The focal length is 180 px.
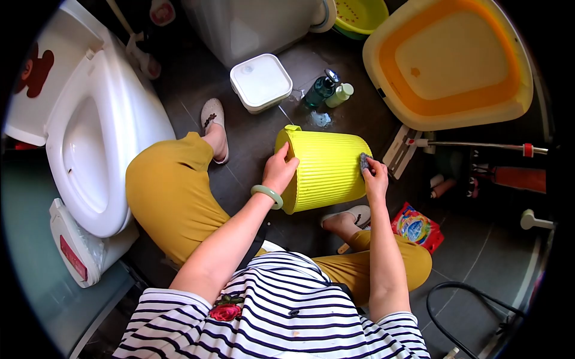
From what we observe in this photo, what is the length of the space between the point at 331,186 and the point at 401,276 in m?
0.296

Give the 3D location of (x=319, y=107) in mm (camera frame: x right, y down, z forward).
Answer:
(161, -287, 688)

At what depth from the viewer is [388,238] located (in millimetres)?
351

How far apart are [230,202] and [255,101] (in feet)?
1.207

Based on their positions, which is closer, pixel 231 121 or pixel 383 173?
pixel 383 173

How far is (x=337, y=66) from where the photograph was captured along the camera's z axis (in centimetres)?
69.4

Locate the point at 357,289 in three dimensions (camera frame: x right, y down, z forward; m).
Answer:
(0.199, 0.284, 0.379)

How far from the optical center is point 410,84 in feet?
2.098

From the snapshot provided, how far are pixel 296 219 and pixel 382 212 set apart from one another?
40.0 centimetres

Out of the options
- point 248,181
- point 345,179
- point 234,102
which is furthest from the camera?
point 248,181

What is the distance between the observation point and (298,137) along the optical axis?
1.561 feet

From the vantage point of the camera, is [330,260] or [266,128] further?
[266,128]

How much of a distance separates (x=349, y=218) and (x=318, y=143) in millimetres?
334

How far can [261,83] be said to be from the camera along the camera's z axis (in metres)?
0.527

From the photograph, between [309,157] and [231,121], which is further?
[231,121]

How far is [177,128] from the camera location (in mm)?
627

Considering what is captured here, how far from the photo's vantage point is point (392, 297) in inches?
10.04

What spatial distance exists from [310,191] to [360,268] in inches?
9.66

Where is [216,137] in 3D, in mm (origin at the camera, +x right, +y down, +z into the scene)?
(-195, -127, 534)

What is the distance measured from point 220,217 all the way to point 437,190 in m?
1.124

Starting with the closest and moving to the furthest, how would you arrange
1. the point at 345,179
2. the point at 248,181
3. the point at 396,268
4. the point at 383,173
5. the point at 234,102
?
the point at 396,268, the point at 383,173, the point at 345,179, the point at 234,102, the point at 248,181

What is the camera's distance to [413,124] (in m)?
0.669

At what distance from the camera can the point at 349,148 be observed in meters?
0.484
